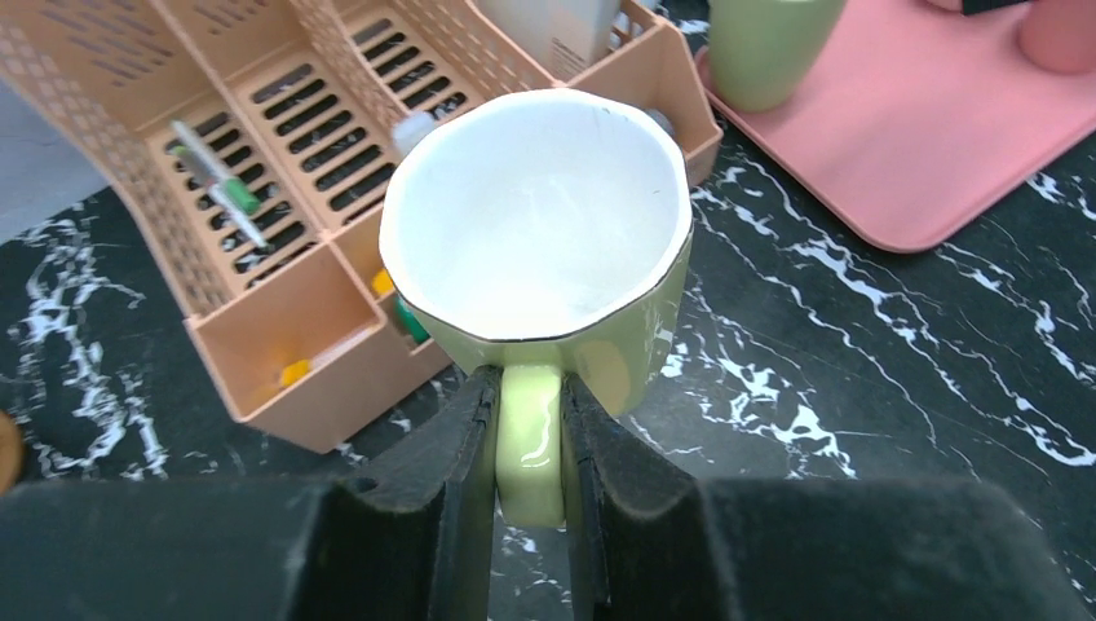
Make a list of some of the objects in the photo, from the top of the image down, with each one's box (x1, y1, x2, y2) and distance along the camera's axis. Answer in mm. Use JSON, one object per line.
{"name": "pink tray", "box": [695, 0, 1096, 252], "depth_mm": 400}
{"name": "beige plastic storage basket", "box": [0, 0, 721, 452], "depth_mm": 458}
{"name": "green and white pen", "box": [171, 120, 261, 216], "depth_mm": 407}
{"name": "green and white pen", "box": [171, 146, 269, 250], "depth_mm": 424}
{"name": "yellow plastic object", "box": [371, 269, 394, 296], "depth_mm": 327}
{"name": "yellow plastic object", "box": [280, 360, 311, 388], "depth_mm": 345}

